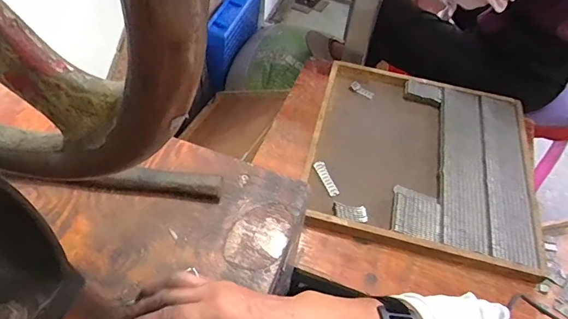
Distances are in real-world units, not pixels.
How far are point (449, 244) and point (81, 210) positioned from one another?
0.525m

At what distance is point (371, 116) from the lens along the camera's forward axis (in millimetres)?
853

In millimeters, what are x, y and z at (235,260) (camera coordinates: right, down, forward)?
(-46, 97, 394)

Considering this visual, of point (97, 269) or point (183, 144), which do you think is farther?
point (183, 144)

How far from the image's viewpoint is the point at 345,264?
644mm

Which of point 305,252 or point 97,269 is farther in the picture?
point 305,252

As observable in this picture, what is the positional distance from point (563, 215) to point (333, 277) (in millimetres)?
1178

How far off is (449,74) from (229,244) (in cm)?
84.2

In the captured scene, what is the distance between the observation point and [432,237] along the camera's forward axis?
65.5cm

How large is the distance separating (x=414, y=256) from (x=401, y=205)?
0.279 feet

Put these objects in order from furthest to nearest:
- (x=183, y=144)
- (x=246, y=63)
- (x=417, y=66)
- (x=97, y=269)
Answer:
(x=246, y=63), (x=417, y=66), (x=183, y=144), (x=97, y=269)

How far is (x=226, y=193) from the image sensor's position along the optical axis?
44.1 centimetres

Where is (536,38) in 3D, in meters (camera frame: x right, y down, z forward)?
(0.519, -0.249, 0.847)

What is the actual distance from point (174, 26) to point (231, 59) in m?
1.176

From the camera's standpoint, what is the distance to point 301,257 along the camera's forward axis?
64.4cm

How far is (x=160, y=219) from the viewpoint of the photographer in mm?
419

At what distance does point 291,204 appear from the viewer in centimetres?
44.2

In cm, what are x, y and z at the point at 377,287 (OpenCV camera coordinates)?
(14.0, 19.3, 62.0)

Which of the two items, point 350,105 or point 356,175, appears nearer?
point 356,175

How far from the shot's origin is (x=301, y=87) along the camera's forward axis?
881 mm

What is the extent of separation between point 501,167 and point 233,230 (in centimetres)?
59.1

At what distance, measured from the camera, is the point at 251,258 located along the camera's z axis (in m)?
0.398

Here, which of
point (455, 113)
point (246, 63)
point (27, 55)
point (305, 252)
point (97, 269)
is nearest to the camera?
point (27, 55)
